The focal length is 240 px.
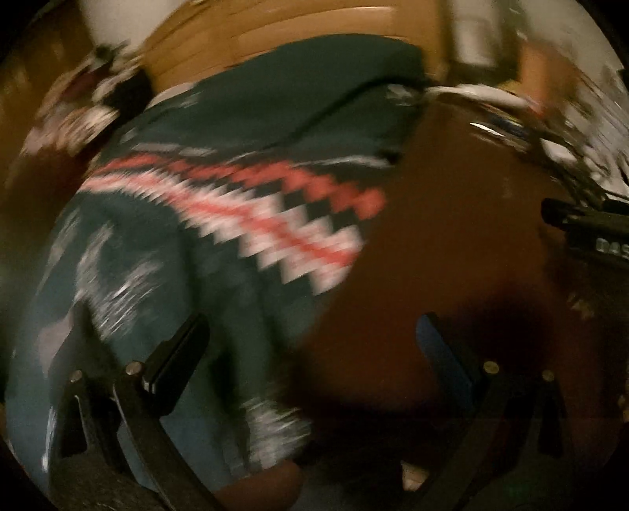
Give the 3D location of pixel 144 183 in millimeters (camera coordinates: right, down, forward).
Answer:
(-393, -158, 454)

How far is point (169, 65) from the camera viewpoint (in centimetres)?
77.8

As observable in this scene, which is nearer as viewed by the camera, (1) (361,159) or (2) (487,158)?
(2) (487,158)

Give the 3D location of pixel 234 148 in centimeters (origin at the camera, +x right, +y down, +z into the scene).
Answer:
(-13.8, -18.3, 39.2)

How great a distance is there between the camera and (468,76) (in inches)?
12.72

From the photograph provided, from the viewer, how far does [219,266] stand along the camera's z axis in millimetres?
271

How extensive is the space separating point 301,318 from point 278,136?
0.29m

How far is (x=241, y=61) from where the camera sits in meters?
0.65

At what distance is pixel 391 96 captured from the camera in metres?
0.27

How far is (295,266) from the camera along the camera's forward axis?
256 millimetres

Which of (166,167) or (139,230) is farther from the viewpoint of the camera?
(166,167)

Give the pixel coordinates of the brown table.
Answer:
[452, 244]

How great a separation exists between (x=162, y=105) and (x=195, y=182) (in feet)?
1.56

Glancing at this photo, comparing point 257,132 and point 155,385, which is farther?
point 257,132

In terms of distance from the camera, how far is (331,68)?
0.976 feet

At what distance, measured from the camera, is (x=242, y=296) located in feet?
0.81

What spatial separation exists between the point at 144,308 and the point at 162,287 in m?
0.04

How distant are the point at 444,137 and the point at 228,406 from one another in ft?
1.18
